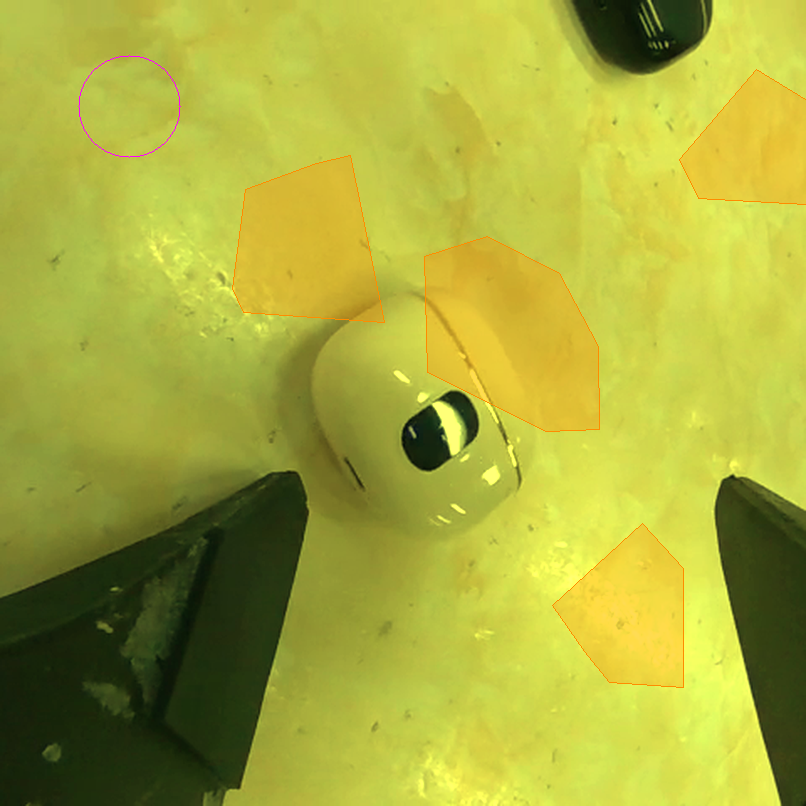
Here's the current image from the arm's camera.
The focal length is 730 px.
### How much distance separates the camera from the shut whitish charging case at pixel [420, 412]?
14.2 centimeters

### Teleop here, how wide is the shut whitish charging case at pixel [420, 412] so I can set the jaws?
4.2 centimeters

